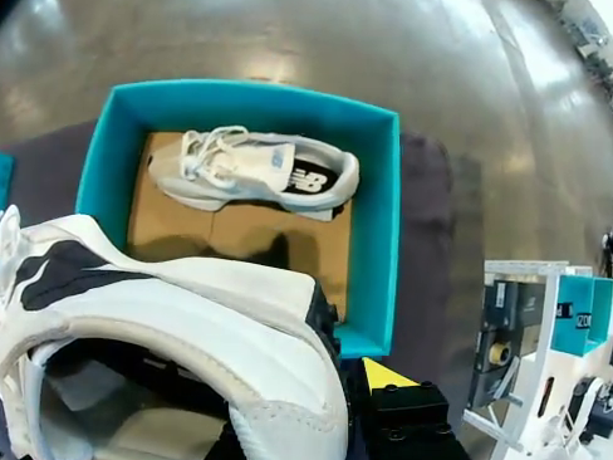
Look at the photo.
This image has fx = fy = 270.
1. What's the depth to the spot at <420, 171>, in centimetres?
~45.3 cm
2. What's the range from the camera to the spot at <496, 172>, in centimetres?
~152.7 cm
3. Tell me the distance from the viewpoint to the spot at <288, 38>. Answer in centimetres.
~113.2 cm
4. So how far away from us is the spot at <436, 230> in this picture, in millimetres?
~448 mm
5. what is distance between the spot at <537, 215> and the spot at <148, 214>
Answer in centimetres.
~252.5 cm
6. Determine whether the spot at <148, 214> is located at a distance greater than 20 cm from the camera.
yes
